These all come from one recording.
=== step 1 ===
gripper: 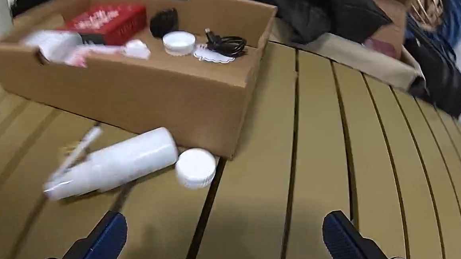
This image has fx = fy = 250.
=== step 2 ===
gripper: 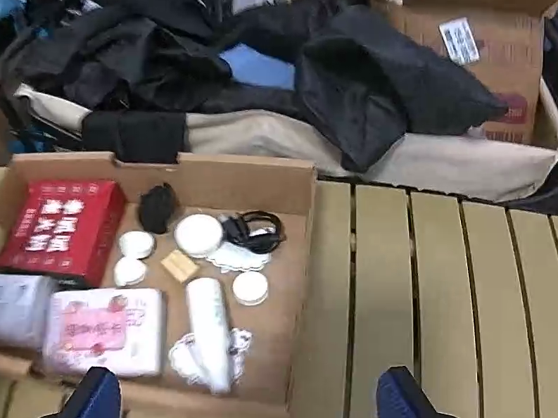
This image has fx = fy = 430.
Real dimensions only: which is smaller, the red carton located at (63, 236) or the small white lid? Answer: small white lid
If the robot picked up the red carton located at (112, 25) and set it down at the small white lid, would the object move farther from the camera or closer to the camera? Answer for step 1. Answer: closer
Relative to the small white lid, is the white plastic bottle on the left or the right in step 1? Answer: left
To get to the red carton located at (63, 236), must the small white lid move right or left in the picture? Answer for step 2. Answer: left
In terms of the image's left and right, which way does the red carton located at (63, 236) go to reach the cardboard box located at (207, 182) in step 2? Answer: right
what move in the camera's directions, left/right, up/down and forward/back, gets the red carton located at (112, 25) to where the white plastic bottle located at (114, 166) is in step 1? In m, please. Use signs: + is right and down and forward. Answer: [0.074, 0.166, -0.120]
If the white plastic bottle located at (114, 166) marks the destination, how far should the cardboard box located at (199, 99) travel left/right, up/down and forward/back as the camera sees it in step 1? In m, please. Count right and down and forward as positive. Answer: [-0.055, 0.043, -0.009]
